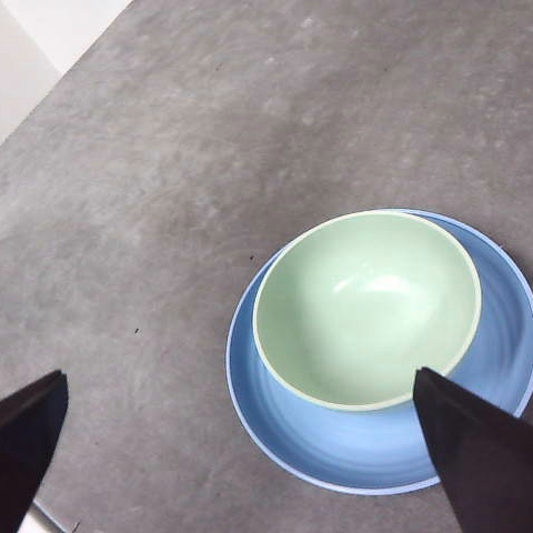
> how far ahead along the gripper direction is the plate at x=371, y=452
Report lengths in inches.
5.5
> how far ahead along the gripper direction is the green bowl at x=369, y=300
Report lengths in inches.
9.0
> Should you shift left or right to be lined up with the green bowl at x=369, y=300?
right
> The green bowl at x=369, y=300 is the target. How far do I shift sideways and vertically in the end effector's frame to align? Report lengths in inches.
right 3.7 and down 3.3
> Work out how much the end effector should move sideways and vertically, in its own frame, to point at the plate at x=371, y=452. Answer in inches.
right 3.1 and down 5.7
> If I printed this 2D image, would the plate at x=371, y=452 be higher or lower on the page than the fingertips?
lower
